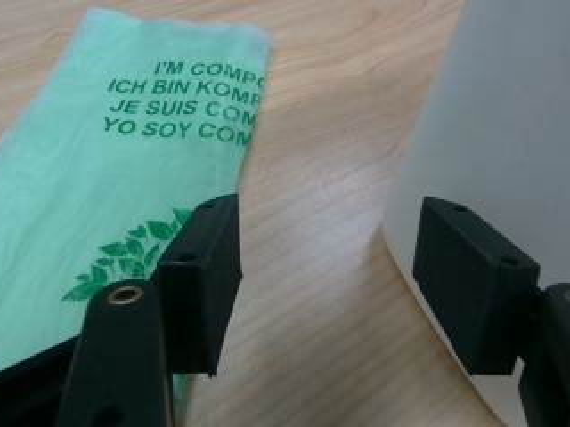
Input: What's the camera's distance to the point at 551,209? Report lengths in meters. Just the number.
Output: 0.092
Input: Where along the depth axis is the bin near 560,134, counting from the camera? Report lengths in meters. Just the number.
Output: 0.086
Input: I'd like the distance from the camera to the bag near 97,161. Report lengths in meters. Just the number.
Output: 0.169
Input: What's the camera depth reading for the point at 528,205? Report lengths in meters. Just the number.
Output: 0.083
